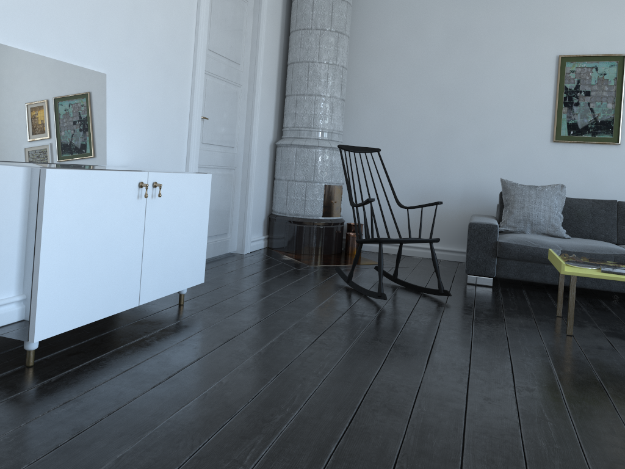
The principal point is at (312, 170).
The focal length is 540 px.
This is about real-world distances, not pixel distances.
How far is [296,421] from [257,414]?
13 cm

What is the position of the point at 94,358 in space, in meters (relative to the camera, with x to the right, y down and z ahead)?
(-0.85, 0.73, 2.10)

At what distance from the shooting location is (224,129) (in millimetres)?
4455

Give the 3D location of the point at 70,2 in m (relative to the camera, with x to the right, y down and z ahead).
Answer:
(-1.21, -0.84, 2.68)

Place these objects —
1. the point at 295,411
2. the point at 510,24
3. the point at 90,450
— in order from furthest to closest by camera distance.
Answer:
the point at 510,24 → the point at 295,411 → the point at 90,450

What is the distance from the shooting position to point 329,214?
203 inches

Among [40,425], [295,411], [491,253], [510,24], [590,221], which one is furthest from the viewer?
[510,24]

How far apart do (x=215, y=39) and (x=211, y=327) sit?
241 centimetres

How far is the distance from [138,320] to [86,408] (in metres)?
0.95

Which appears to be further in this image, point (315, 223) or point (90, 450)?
point (315, 223)

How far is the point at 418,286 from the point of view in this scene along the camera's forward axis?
3747 millimetres

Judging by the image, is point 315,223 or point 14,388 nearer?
point 14,388

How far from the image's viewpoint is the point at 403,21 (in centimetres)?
549

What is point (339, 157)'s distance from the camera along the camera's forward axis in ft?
17.0

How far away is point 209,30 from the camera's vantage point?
4123 mm

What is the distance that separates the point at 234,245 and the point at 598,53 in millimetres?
3753

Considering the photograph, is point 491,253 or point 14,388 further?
point 491,253

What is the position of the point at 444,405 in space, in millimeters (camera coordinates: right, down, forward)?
(462, 826, 1887)

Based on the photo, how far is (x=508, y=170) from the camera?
5.15m

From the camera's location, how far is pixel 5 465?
4.43 ft

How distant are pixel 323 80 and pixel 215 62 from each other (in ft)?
4.08

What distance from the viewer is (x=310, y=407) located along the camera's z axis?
1.80 metres

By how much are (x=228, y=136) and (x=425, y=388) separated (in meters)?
2.96
